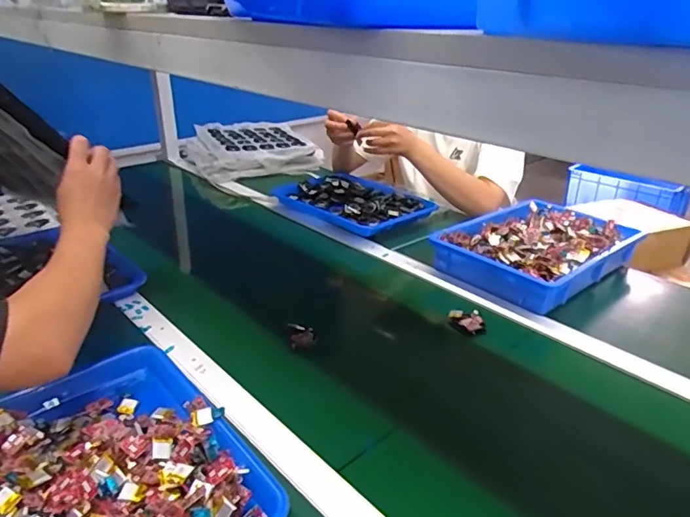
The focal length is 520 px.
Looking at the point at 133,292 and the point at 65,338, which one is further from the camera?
the point at 133,292

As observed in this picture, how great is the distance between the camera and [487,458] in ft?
4.238

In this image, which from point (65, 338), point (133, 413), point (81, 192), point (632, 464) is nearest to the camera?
point (65, 338)

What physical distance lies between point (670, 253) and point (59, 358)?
7.608ft

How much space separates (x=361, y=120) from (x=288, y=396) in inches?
23.19

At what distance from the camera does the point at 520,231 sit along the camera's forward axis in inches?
34.82

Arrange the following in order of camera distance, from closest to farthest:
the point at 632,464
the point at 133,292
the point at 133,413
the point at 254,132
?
the point at 133,413 → the point at 133,292 → the point at 632,464 → the point at 254,132

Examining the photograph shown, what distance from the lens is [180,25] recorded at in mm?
563

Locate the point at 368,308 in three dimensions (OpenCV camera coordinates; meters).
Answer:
(0.062, 0.134, 1.380)

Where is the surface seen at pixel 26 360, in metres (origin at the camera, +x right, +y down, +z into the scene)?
(-0.305, 0.098, 0.494)

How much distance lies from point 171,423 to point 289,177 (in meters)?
0.940

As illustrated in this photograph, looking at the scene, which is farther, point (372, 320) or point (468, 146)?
point (372, 320)

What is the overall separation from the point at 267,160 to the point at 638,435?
1139 millimetres

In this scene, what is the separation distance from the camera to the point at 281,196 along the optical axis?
3.867 ft

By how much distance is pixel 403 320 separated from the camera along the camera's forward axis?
1373mm

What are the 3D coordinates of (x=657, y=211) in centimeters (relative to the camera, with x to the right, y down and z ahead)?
(135.0, -20.2, 222.8)

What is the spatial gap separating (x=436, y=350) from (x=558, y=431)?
13.77 inches

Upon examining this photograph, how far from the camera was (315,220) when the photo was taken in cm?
108.5

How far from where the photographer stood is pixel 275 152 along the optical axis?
4.462 ft

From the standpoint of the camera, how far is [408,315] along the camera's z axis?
1.369 m

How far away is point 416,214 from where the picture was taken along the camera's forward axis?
1.075 metres

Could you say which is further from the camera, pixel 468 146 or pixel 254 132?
pixel 254 132

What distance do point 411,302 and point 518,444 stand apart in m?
0.453
